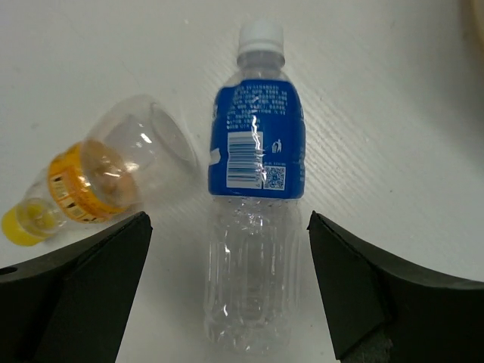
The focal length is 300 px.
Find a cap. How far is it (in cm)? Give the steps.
Pixel: (261, 34)
Edge pixels: (240, 37), (283, 37)
Size in pixels = 283 - 240 = 43 px
Physical size ≈ 3.2 cm
Depth = focal length × physical size / size in pixels = 300 × 3.2 / 43 = 22.3 cm
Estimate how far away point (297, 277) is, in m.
0.23
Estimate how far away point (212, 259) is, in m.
0.24
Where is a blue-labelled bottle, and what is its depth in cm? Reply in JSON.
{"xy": [258, 145], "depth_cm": 17.4}
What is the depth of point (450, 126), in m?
0.22
